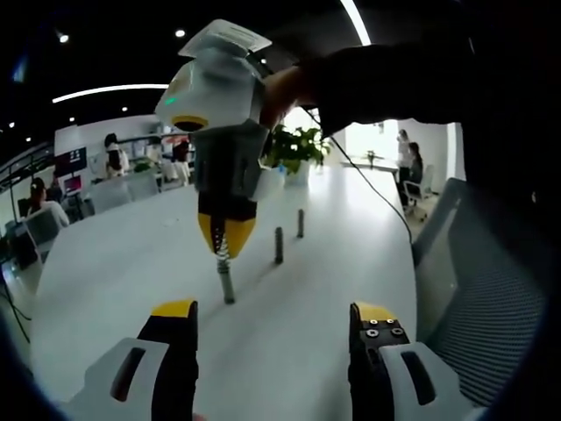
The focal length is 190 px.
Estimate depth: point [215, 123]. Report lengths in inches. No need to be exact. 5
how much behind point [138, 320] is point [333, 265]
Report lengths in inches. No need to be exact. 5
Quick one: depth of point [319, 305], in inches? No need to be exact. 8
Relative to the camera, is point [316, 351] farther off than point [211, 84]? Yes
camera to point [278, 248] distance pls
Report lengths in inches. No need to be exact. 12
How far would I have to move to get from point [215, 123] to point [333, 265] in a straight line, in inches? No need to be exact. 10
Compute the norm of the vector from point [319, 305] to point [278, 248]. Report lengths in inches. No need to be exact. 5
